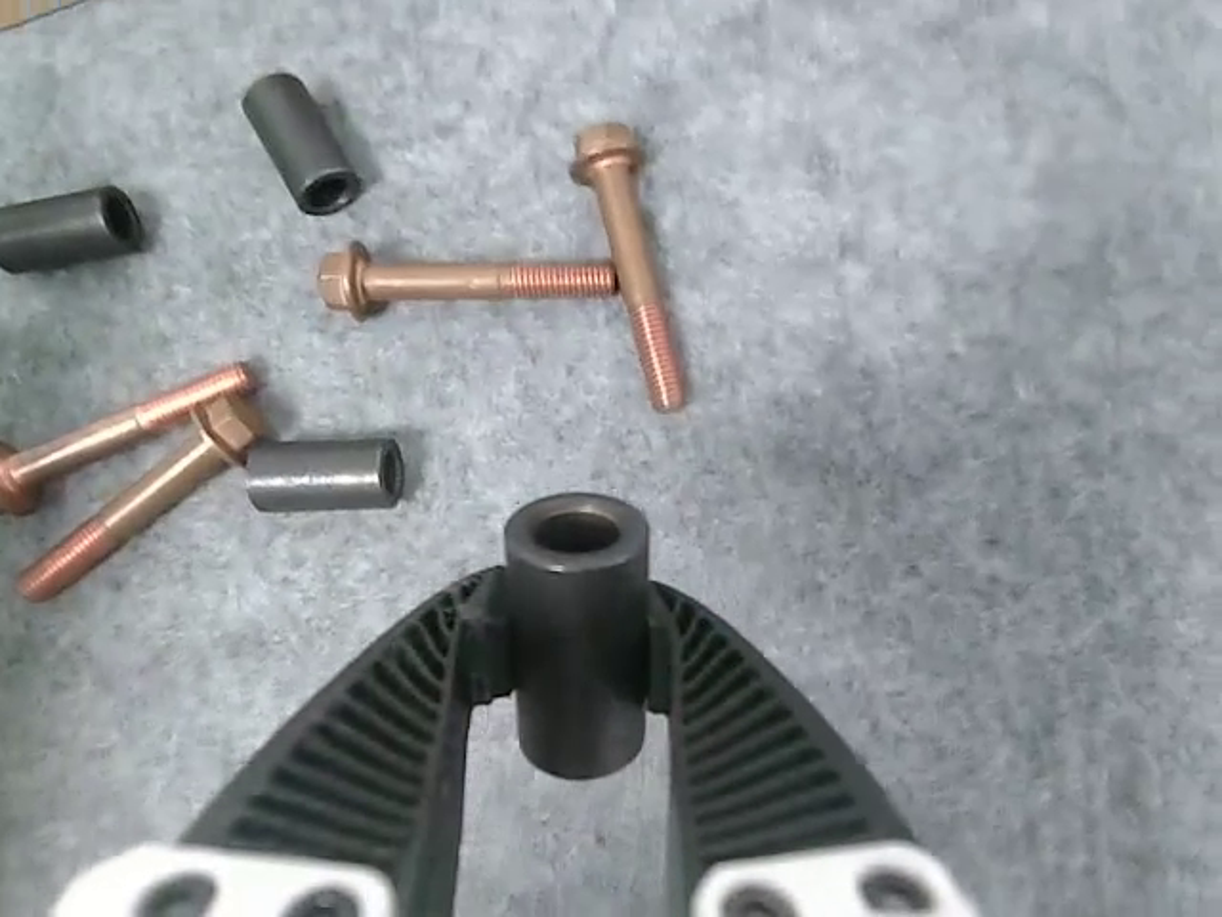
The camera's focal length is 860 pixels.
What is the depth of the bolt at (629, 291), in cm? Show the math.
Actual size ≈ 7.1 cm
Edges: (599, 124), (649, 397)
Size in the image = √((649 - 599)² + (397 - 124)²) = 278 px
Distance from the camera = focal length · actual size / size in the image = 860 · 7.1 / 278 = 22.0 cm
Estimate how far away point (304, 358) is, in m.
0.23
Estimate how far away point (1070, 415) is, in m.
0.21
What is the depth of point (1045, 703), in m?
0.20
